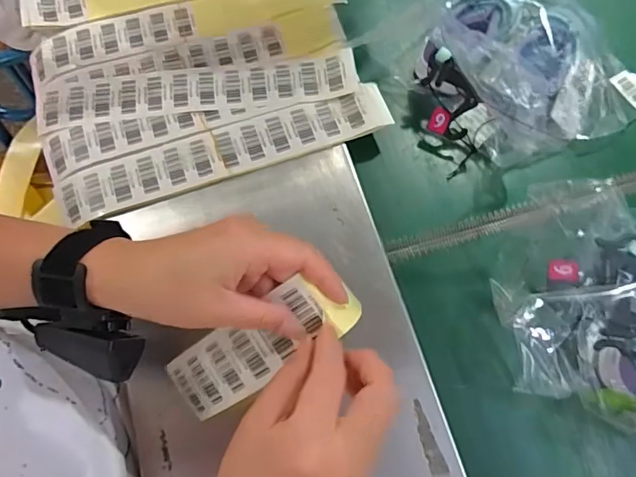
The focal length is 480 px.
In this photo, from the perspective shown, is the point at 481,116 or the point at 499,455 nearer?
the point at 499,455

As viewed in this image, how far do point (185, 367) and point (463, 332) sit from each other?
0.242m

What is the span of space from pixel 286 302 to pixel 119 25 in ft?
1.207

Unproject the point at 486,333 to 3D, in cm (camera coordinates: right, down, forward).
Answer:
(15.2, 8.5, 43.4)

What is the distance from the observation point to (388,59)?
0.523 meters

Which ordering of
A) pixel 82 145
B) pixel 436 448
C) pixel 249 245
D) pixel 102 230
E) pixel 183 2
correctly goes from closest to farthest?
pixel 249 245, pixel 102 230, pixel 436 448, pixel 82 145, pixel 183 2

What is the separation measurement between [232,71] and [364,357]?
329mm

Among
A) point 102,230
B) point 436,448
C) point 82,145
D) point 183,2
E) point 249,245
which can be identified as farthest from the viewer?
point 183,2

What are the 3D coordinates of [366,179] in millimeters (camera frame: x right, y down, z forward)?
(49, -59, 481)

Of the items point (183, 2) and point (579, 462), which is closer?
point (579, 462)

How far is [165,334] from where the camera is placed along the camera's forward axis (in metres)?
0.477

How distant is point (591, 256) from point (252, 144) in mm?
320

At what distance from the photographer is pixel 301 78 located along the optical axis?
0.482m

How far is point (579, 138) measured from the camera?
0.477 meters

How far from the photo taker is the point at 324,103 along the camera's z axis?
1.556 feet

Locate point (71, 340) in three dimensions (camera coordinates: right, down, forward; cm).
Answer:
(-16.3, 6.7, 31.9)

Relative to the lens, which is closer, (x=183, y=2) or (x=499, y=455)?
(x=499, y=455)

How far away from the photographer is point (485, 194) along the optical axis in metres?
0.474

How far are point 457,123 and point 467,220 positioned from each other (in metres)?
0.099

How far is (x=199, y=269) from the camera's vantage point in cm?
29.0

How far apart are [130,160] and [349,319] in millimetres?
268

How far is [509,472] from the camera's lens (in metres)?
0.412

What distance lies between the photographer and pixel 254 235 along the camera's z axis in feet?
0.950
